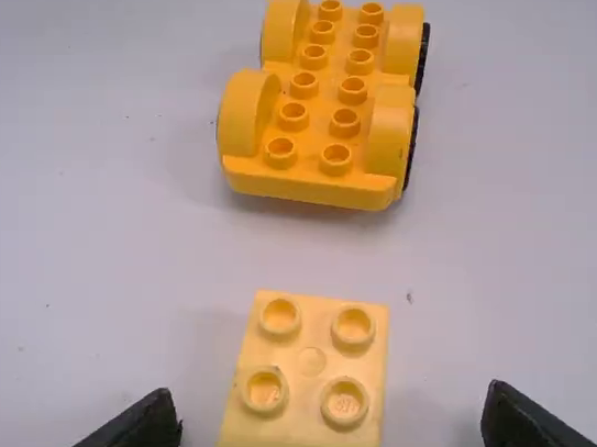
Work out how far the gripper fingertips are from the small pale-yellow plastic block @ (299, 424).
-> 1.6 cm.
